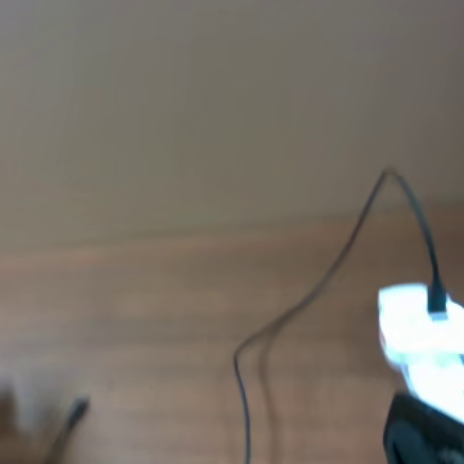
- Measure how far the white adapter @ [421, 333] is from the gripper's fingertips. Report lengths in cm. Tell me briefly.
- 35.0 cm, roughly.
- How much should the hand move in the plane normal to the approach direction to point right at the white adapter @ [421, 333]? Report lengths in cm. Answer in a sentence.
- Move the gripper 20.8 cm right and 14.9 cm down.
